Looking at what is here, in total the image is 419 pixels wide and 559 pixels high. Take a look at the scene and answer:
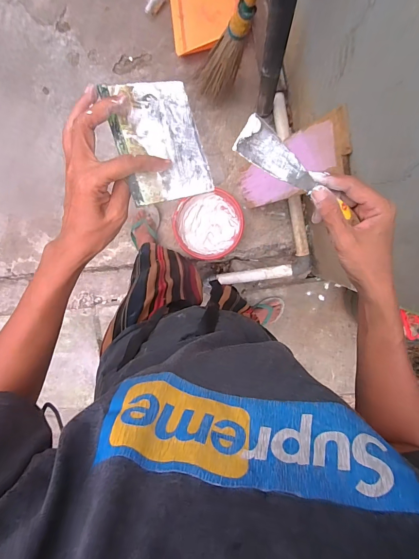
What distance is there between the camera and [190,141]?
339 mm

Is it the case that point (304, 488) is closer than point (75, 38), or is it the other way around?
point (304, 488)

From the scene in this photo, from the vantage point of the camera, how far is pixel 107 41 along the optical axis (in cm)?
118.7

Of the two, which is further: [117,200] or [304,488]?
[117,200]

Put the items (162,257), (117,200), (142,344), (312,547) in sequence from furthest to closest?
(162,257) > (142,344) > (117,200) > (312,547)

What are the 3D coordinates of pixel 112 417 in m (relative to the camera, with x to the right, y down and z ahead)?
(-0.069, 0.098, 0.230)

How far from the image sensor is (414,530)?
18.5 centimetres

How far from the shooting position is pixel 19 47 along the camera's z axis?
120.8 centimetres

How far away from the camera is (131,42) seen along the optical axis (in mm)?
1185

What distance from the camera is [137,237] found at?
1.228 m

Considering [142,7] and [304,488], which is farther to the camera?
[142,7]

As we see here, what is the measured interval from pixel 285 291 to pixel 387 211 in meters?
1.022

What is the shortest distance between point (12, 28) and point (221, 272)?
3.922 feet

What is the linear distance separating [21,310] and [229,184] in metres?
1.004

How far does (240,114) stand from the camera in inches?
46.84

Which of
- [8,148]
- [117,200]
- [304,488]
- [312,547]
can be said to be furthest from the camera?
[8,148]

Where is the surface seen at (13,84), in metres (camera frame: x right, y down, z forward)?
(-0.745, -0.741, 1.233)

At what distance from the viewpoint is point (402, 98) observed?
0.468 metres

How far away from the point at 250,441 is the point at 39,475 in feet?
0.468

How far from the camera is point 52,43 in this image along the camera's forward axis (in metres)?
1.195

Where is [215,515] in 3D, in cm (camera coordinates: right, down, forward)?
(0.3, 13.5, 18.6)

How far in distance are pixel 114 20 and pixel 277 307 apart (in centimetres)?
122.5

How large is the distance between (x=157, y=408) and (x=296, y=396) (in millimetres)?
116
